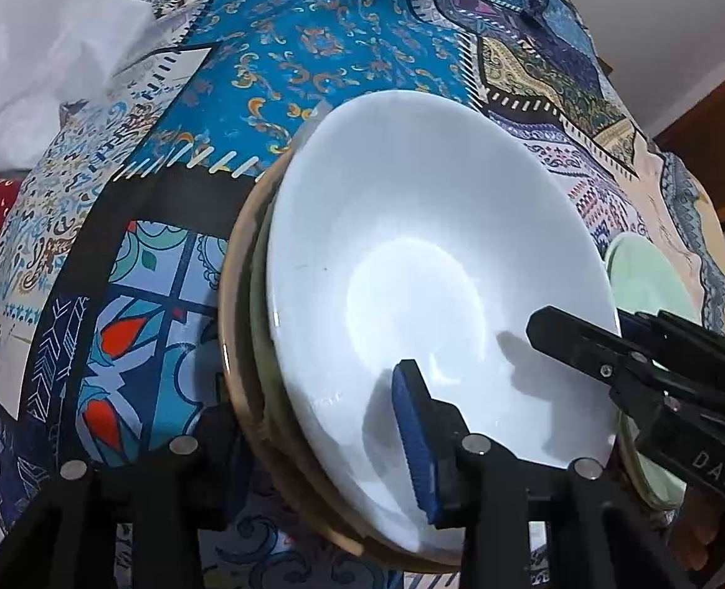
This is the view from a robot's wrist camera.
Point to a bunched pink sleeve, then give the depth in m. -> No bunched pink sleeve in view.
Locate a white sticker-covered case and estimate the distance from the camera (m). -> White sticker-covered case not visible.
